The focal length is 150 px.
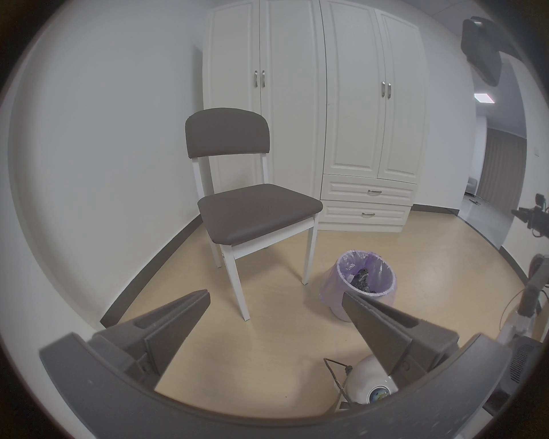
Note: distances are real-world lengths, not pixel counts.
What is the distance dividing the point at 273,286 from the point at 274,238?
383 millimetres

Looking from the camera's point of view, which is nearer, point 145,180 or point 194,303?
point 194,303

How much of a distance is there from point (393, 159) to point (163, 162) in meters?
1.54

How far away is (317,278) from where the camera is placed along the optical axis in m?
0.74

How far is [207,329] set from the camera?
49.5 centimetres

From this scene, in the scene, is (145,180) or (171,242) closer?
(145,180)

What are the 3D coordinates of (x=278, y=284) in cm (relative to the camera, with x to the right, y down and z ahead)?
(2.2, 32.3, 71.8)

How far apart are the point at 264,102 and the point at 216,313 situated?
1165 millimetres

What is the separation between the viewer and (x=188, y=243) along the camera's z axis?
1.01 m

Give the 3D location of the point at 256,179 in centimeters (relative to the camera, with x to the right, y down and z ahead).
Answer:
(-12.1, -28.2, 100.6)

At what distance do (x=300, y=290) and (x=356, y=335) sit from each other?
0.32 meters

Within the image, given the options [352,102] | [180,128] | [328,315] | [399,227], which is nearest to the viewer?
[328,315]

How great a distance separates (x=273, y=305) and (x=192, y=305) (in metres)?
0.64

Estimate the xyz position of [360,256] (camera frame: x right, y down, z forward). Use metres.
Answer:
(0.358, 0.150, 0.556)

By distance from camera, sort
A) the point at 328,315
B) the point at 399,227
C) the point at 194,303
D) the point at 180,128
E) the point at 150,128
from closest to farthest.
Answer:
1. the point at 194,303
2. the point at 328,315
3. the point at 150,128
4. the point at 180,128
5. the point at 399,227

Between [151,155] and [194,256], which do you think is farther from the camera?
[194,256]

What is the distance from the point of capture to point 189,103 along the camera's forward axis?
887 millimetres

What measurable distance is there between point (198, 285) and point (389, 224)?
1.44 metres

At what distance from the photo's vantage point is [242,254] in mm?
393

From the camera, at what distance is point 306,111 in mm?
760

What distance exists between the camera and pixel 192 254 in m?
0.91

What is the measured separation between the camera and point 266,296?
0.65 meters

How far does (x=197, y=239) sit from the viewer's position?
1.06 meters
